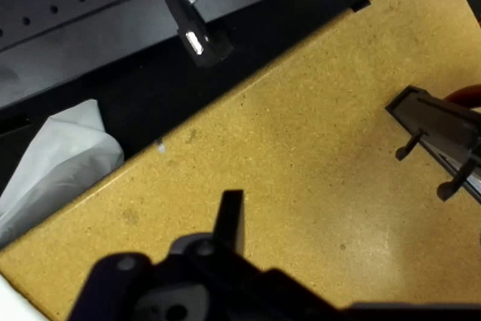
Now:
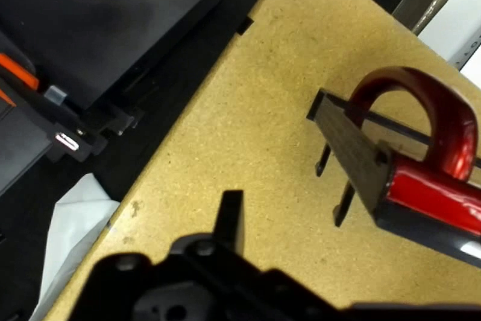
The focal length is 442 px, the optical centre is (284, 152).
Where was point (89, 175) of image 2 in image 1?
[93, 102]
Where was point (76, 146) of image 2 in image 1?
[200, 51]
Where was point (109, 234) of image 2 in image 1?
[157, 150]
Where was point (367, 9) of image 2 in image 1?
[472, 31]
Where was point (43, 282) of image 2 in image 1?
[6, 191]
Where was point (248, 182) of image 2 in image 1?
[305, 149]
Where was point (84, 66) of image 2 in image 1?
out of view
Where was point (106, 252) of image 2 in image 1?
[147, 168]
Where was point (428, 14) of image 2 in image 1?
hidden
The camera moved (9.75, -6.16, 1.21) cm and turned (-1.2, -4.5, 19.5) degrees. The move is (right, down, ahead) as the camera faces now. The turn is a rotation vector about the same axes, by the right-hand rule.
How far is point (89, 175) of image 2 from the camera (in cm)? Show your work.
Match in image 1: (93, 102)
Lens distortion: small
Corrected for the turn = (93, 102) rotated by (1.2, 4.5, -19.5) degrees = (125, 153)
Shift in x = 125 - 89 = 36 px
Pixels from centre = 125 - 284 = -159 px
Depth = (focal length × move right - pixels from centre × move ahead) / shift = (442 × 9.75 - (-159) × 1.21) / 36 = (4309.5 - (-192.39)) / 36 = 4501.89 / 36 = 125.1 cm
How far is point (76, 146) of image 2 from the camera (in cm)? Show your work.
Match in image 1: (200, 51)
Lens distortion: small
Corrected for the turn = (200, 51) rotated by (1.2, 4.5, -19.5) degrees = (205, 71)
Shift in x = 205 - 76 = 129 px
Pixels from centre = 205 - 284 = -79 px
Depth = (focal length × move right - pixels from centre × move ahead) / shift = (442 × 9.75 - (-79) × 1.21) / 129 = (4309.5 - (-95.59)) / 129 = 4405.09 / 129 = 34.1 cm
